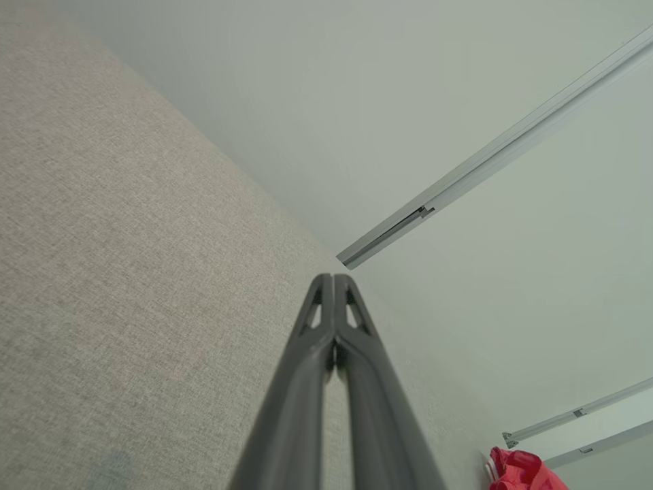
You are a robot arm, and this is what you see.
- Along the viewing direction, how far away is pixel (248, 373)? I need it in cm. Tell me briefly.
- Pixel (248, 373) has a depth from the camera of 23.2 centimetres.
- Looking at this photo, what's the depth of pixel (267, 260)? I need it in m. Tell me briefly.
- The distance between the lens and pixel (267, 260) is 0.328 metres.
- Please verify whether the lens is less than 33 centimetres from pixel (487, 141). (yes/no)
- no
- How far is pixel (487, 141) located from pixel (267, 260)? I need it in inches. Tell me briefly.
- The distance from pixel (487, 141) to pixel (267, 260) is 21.5 inches.
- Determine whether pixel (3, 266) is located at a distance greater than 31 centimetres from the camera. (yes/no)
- no
